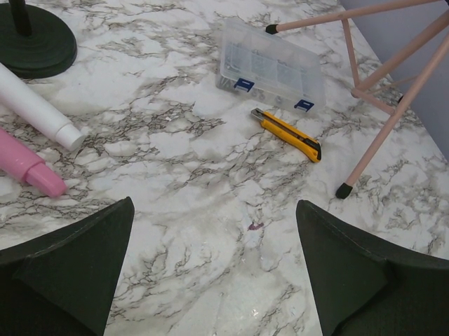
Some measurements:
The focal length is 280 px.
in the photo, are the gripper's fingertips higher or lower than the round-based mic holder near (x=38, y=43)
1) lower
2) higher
1
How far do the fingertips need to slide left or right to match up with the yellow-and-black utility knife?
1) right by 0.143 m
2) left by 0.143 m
1
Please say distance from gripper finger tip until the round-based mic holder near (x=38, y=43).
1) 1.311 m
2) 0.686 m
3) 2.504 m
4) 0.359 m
4
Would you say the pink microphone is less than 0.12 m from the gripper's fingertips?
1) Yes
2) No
2
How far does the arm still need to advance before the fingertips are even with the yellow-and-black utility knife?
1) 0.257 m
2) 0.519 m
1
